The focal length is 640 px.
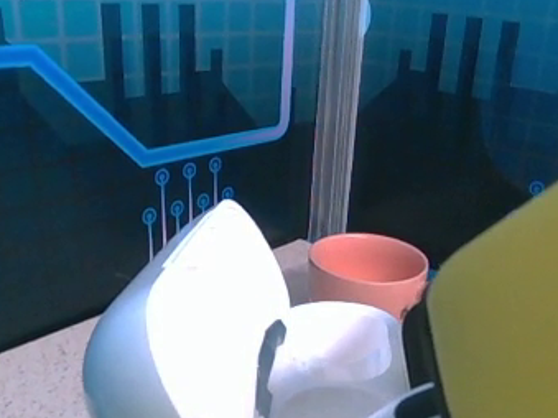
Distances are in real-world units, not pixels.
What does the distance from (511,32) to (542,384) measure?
0.70 meters

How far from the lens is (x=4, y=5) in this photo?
525mm

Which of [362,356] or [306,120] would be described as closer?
[362,356]

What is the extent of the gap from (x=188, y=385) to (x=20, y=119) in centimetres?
54.6

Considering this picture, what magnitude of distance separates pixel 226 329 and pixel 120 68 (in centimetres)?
57.6

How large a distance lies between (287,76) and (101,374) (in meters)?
0.74

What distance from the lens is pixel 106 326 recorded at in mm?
64

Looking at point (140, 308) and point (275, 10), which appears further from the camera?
point (275, 10)

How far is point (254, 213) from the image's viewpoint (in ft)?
2.62

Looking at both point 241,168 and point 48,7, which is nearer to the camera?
point 48,7

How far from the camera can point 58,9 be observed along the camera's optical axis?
55.8cm

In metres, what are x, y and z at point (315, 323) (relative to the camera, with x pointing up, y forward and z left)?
(-0.019, 0.106, -0.006)

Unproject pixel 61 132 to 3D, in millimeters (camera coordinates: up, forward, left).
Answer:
(67, 588, 193)

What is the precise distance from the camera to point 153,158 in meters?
0.67

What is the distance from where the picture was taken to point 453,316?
0.160 feet

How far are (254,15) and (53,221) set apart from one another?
0.31 metres

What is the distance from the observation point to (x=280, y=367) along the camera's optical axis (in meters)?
0.09

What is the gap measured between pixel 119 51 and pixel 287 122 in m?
0.25

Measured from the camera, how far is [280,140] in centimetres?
80.0

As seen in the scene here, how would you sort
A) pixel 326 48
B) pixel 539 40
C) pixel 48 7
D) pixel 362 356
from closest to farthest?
pixel 362 356 → pixel 48 7 → pixel 539 40 → pixel 326 48

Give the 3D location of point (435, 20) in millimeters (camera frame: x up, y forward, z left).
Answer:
(215, 733, -179)

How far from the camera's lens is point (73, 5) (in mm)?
567

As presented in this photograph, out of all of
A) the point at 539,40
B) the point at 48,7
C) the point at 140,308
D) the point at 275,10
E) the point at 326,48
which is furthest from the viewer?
the point at 326,48
